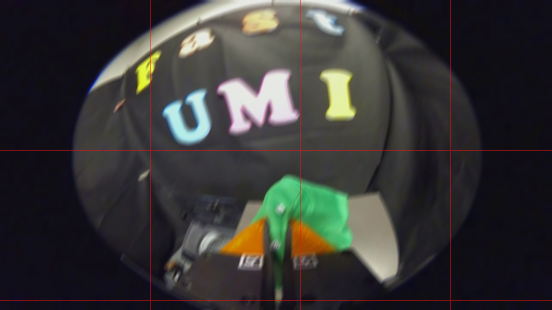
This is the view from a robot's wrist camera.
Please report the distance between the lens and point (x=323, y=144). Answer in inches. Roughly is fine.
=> Roughly 30 in.
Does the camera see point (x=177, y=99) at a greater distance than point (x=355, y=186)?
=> No.
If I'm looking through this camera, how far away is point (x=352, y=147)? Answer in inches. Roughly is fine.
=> Roughly 30 in.
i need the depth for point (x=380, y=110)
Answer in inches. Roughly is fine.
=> Roughly 25 in.
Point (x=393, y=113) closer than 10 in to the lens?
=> No.
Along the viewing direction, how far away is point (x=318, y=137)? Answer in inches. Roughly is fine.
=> Roughly 29 in.
